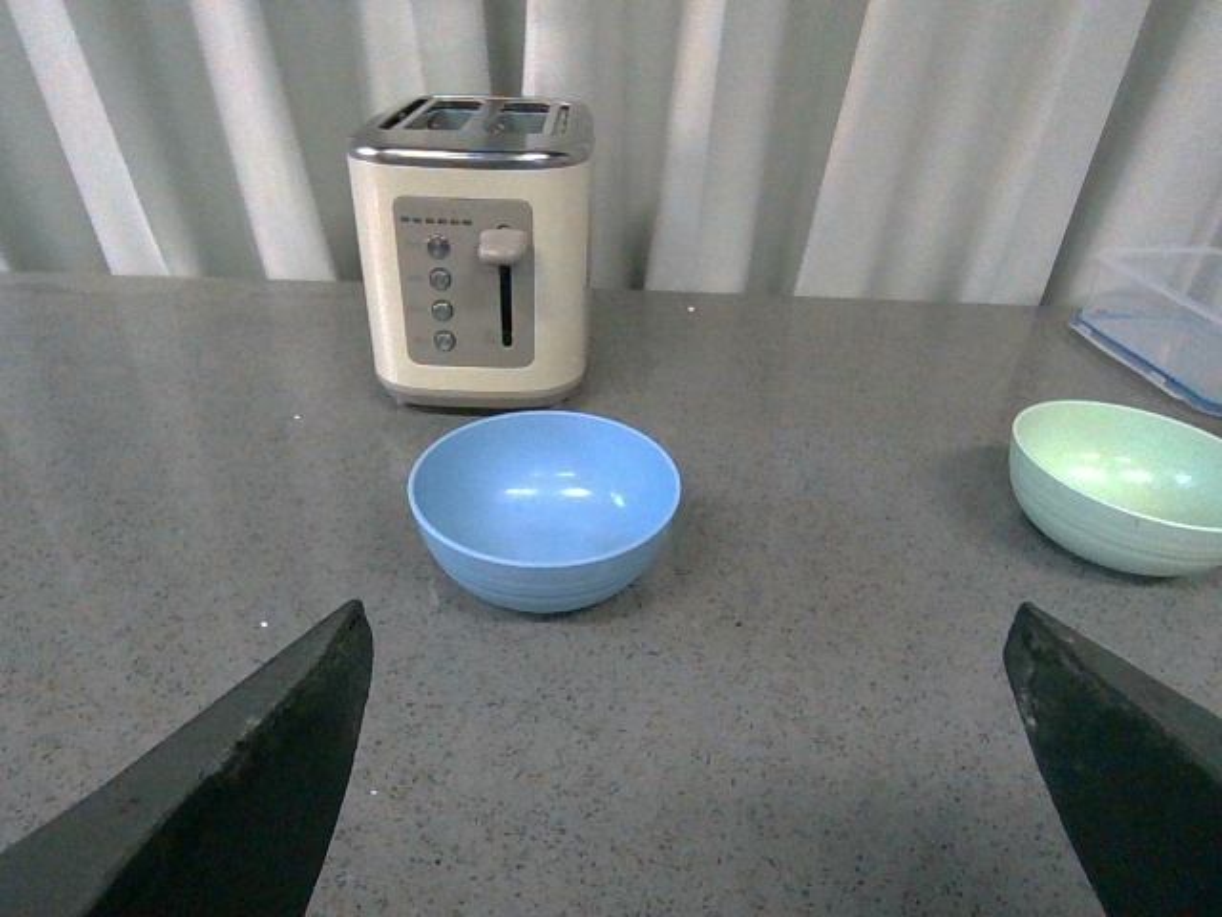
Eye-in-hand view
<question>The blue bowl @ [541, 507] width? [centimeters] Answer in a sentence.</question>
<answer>The width of the blue bowl @ [541, 507] is 12.6 centimeters.</answer>
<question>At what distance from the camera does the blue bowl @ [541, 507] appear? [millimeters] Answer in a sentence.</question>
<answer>The blue bowl @ [541, 507] appears at a camera distance of 434 millimeters.</answer>
